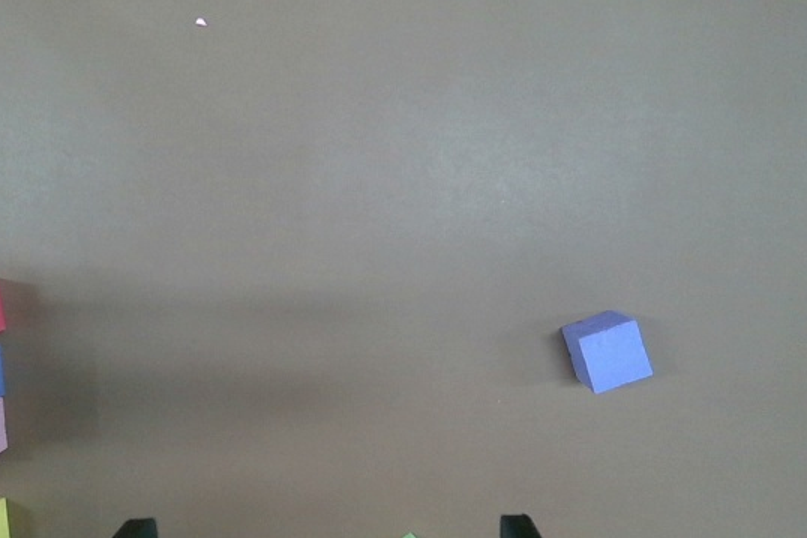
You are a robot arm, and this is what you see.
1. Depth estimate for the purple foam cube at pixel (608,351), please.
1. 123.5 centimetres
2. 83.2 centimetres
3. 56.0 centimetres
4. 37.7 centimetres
3
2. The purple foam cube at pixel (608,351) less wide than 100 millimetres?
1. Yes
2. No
1
